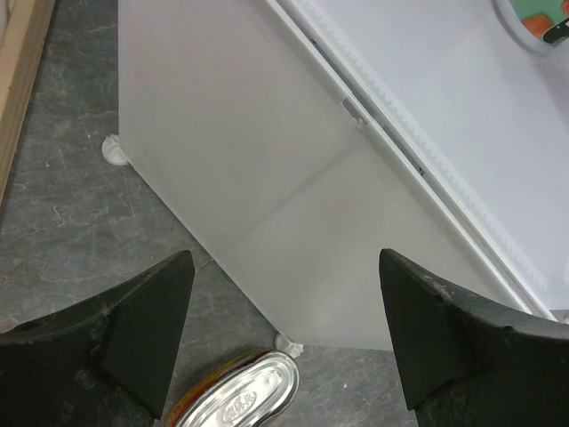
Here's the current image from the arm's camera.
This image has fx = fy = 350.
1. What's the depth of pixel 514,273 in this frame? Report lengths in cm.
15.3 cm.
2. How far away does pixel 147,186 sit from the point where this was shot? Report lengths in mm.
402 mm.
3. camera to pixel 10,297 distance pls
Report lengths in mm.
320 mm.
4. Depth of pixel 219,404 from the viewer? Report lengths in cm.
32.8 cm.
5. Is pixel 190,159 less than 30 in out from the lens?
Yep.
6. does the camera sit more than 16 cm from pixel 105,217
Yep.
